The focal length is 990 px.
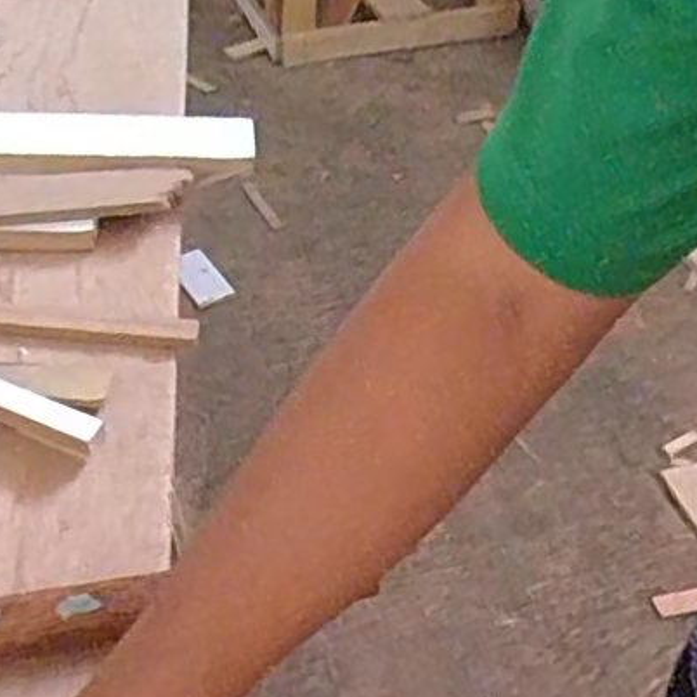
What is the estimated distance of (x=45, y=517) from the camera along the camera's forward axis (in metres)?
0.532

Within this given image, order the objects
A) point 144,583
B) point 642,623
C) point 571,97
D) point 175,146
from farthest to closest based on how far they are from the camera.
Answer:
point 642,623, point 175,146, point 144,583, point 571,97

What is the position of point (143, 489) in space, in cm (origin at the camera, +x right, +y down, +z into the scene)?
(-11.6, 8.0, 55.2)

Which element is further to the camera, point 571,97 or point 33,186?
point 33,186

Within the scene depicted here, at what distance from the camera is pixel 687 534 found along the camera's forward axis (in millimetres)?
1468

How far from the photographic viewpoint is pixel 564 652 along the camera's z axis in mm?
1344

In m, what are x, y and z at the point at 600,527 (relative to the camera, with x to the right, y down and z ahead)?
(0.356, 0.257, 1.462)

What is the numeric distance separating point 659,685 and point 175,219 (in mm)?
970

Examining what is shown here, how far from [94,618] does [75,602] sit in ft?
0.041

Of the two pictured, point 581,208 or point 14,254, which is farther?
point 14,254

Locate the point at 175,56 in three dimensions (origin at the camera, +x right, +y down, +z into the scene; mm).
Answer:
(-156, -263, 886)

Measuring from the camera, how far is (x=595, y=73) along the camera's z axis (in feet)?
1.072

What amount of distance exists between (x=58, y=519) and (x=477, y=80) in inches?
76.06

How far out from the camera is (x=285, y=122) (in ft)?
7.104

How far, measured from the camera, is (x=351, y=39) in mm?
2343

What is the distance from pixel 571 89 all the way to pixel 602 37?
1.8 centimetres

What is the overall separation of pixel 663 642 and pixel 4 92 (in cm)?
107.8

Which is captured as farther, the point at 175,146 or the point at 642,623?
the point at 642,623

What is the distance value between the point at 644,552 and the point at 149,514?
1.057 m

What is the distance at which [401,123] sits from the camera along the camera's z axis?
2193 millimetres

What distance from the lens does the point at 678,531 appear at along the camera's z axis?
1.468m

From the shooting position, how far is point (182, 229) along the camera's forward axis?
687 millimetres

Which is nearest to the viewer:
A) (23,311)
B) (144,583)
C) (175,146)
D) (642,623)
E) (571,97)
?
(571,97)
